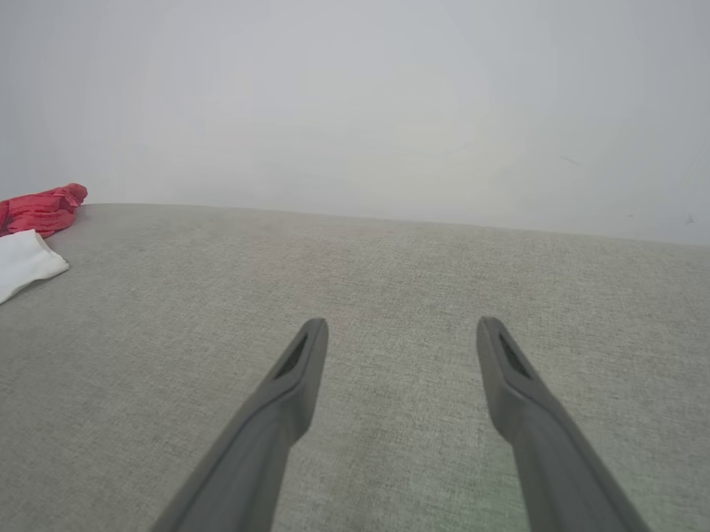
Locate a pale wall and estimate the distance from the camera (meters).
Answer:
[394, 111], 0.452 meters

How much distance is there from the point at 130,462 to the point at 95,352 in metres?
0.106

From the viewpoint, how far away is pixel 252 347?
0.235m

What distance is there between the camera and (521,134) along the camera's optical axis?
16.24 inches

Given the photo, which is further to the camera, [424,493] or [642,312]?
[642,312]

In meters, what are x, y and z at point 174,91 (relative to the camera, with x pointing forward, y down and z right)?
(0.551, -0.254, -0.262)

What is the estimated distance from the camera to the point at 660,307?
206 mm

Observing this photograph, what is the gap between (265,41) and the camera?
46.0 cm

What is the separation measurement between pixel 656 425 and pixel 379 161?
0.420 m

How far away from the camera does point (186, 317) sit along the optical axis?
0.902ft

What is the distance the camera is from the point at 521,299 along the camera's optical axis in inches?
9.04

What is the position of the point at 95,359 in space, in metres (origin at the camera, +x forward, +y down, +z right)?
(0.254, 0.062, -0.170)

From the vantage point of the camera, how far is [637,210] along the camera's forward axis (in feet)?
1.340

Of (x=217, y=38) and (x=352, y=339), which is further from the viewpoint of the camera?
(x=217, y=38)

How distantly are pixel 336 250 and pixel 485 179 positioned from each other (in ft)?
0.814

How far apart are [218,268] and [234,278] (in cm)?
2.9

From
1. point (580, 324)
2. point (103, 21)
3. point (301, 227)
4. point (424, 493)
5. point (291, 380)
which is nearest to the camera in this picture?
point (291, 380)

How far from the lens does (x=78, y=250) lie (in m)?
0.407
